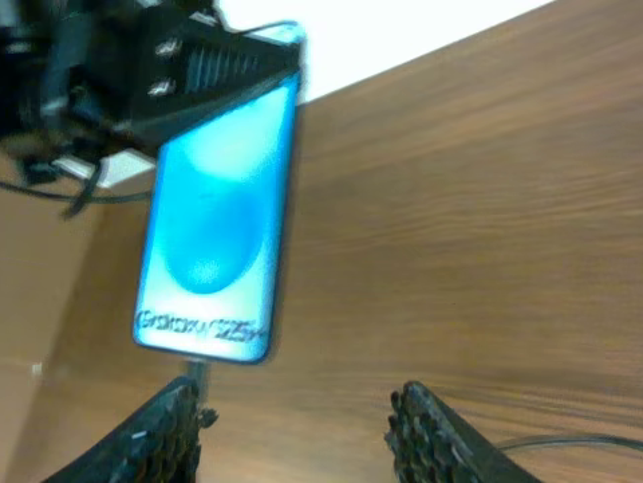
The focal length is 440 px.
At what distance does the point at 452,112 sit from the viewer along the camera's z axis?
0.48 metres

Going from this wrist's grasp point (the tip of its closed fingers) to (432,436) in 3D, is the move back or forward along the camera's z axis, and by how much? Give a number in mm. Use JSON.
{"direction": "back", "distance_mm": 21}

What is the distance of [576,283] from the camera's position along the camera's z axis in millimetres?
338

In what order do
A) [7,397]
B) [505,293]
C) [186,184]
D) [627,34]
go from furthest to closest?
[7,397] → [627,34] → [505,293] → [186,184]

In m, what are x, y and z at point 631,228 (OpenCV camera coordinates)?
(0.230, -0.009, 0.332)

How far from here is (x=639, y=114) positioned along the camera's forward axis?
36.1 cm

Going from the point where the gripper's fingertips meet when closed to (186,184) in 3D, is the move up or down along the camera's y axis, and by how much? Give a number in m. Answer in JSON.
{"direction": "up", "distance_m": 0.062}

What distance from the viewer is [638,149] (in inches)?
13.81

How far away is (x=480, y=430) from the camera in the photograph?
13.30 inches

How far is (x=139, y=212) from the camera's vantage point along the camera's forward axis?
83.8 cm

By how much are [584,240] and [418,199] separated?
158 millimetres

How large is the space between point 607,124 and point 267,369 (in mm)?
403

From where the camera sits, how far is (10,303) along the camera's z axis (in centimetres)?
80.4

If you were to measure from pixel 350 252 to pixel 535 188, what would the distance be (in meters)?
0.19

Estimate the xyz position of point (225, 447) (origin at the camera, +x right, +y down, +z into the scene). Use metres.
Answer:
(-0.107, 0.229, 0.479)

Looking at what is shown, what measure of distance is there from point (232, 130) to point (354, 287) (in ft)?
0.95

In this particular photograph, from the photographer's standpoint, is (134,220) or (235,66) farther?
(134,220)

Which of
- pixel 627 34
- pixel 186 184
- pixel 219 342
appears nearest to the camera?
pixel 219 342

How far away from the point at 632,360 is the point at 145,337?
31.1cm

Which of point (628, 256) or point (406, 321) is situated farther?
point (406, 321)

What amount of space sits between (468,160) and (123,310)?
1.965 feet

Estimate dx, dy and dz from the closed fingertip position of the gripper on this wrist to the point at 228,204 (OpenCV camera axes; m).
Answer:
(-0.037, -0.051, 0.099)

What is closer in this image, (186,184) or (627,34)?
(186,184)

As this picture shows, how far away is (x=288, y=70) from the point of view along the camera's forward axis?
0.635 feet

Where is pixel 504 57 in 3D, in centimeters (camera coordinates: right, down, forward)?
(19.2, -19.4, 46.3)

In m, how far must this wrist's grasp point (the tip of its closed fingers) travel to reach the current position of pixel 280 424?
0.39

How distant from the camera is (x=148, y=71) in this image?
0.667 ft
